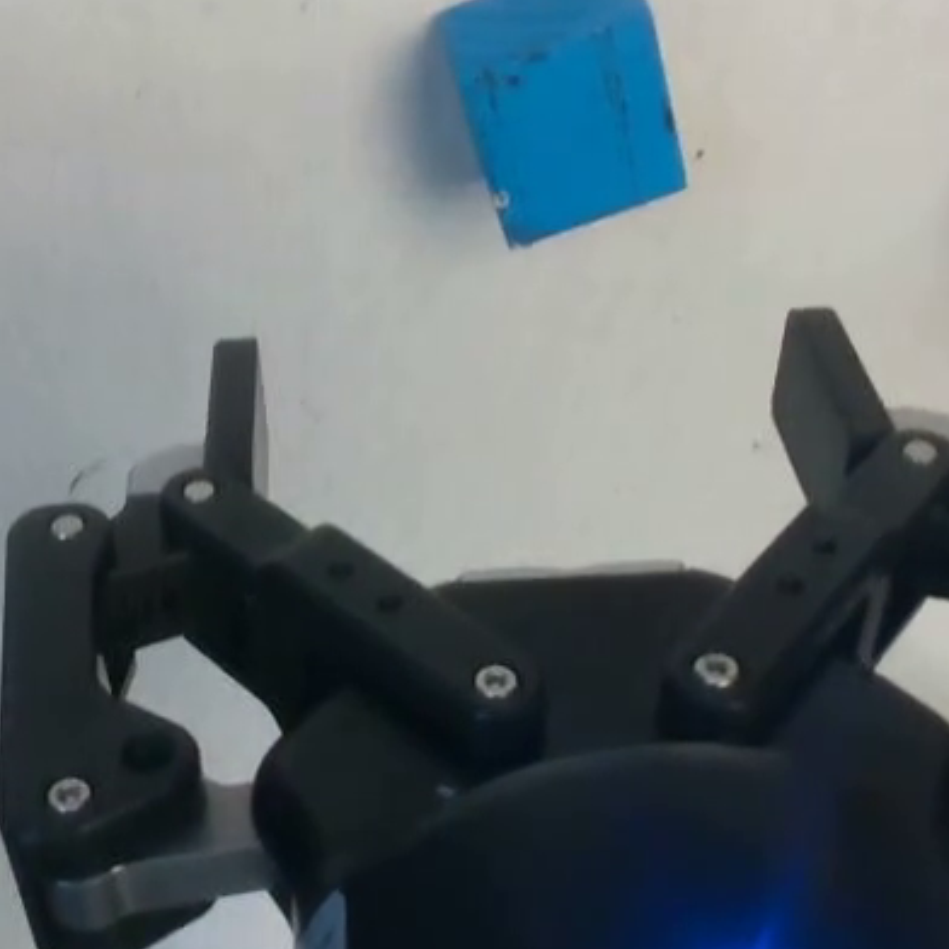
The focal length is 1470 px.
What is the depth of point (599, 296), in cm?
45.9
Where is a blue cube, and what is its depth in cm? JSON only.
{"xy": [562, 95], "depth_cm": 36.8}
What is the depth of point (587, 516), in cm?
51.0
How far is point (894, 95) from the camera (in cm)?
42.6
